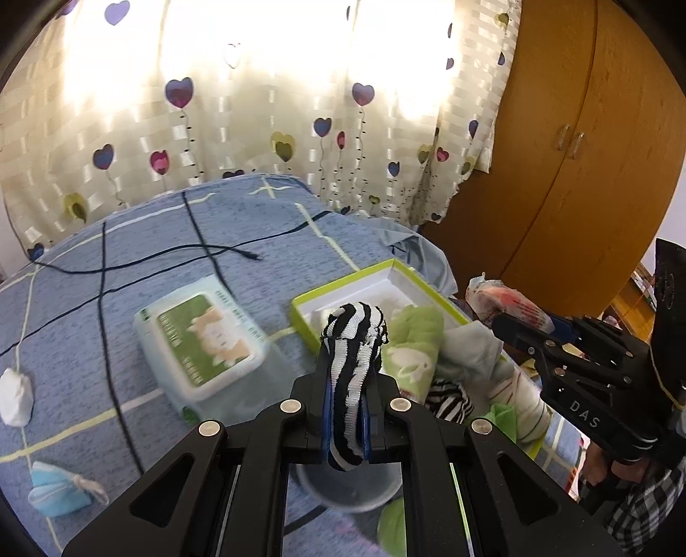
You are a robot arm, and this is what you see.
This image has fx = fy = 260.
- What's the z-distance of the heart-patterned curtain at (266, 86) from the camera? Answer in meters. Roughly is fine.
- About 0.40 meters
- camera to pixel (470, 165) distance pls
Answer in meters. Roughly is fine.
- About 0.75 meters
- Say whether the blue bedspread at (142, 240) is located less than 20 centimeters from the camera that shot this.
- Nope
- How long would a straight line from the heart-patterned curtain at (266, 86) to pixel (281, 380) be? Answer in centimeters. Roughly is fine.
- About 53 centimeters
